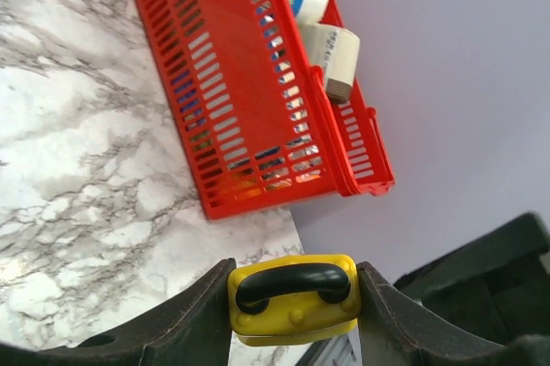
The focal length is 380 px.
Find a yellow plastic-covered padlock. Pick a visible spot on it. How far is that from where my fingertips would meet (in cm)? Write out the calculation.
Where the fingertips would meet: pixel (296, 269), depth: about 14.9 cm
Yellow plastic-covered padlock: pixel (292, 299), depth: about 12.7 cm
Ahead = object depth - fingertip depth = 12.7 - 14.9 = -2.2 cm
Right of the fingertips: about -0.1 cm
Down from the fingertips: about 0.7 cm
Straight-line distance = sqrt(ahead^2 + right^2 + down^2) = sqrt((-2.2)^2 + (-0.1)^2 + 0.7^2) = 2.3 cm
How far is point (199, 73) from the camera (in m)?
0.528
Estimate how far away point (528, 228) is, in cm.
21.7
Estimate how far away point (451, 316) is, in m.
0.255
